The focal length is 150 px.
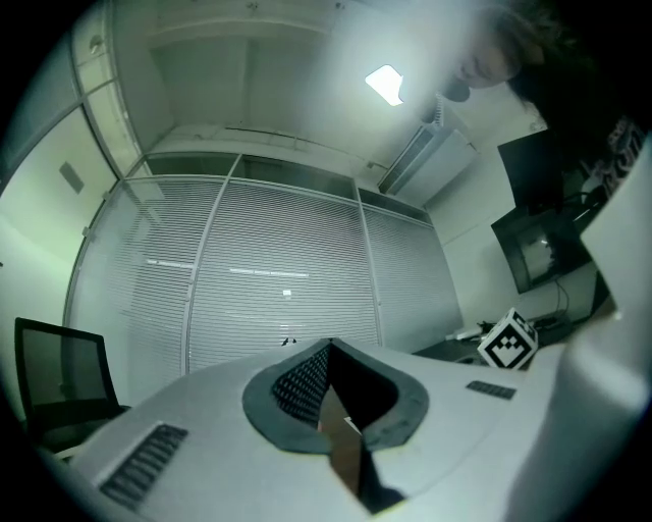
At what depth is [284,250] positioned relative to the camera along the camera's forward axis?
43.08 inches

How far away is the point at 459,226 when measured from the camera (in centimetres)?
165.1

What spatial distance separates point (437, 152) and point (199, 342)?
2.655m

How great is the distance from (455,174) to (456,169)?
7.9cm

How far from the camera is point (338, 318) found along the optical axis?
1.034 m

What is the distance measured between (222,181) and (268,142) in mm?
901

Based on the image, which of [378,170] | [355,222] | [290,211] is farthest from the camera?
[378,170]

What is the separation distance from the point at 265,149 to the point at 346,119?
113.1 centimetres

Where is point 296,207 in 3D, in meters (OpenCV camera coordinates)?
(-0.282, -0.477, 1.287)

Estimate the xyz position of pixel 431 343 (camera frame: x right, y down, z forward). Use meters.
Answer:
(0.978, 0.779, 1.215)

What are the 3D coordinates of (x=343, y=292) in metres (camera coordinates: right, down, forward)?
(0.109, 0.226, 1.131)

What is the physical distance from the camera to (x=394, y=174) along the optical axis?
66.10 inches

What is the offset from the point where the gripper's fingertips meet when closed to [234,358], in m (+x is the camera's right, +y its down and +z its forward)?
(-0.550, 0.502, 0.607)

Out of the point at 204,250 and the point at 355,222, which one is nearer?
the point at 204,250

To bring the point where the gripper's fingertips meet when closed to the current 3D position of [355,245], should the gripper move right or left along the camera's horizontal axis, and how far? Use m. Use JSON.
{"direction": "right", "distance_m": 0.220}

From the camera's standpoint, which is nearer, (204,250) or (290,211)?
(204,250)

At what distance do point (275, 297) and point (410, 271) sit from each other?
128.0cm

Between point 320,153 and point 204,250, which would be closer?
point 204,250

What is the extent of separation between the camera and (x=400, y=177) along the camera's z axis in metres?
1.671

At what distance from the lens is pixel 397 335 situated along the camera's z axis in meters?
1.132

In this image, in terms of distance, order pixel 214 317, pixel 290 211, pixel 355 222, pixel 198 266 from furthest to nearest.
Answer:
pixel 355 222, pixel 290 211, pixel 198 266, pixel 214 317

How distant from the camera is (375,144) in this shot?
190.5 cm

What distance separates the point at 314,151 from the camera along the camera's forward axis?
175.0 centimetres

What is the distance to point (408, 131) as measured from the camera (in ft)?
5.390

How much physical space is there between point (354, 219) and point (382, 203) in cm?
61.2

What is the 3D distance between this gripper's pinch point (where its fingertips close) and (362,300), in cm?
110.4

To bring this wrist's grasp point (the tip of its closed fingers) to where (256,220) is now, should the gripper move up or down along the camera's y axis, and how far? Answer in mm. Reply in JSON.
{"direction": "up", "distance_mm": 371}
